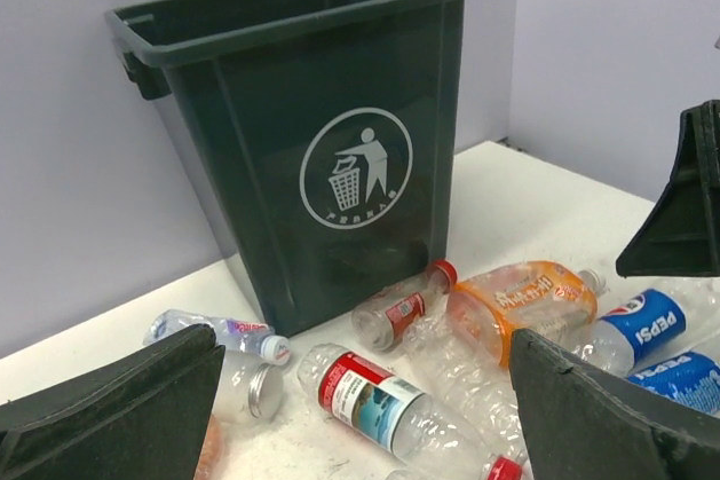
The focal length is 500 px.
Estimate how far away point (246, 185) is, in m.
0.451
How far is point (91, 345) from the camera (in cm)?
62.6
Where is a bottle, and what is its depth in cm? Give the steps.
Position in the image: (365, 396)
Edge pixels: (392, 453), (428, 396)
Size in the image = √((428 - 392)² + (453 - 396)²) = 67 px
Real size ≈ 5.8 cm
Distance = focal length × real size / size in the image = 500 × 5.8 / 67 = 43.3 cm
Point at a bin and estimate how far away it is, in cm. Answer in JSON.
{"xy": [301, 87], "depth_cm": 42.1}
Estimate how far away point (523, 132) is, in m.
0.976
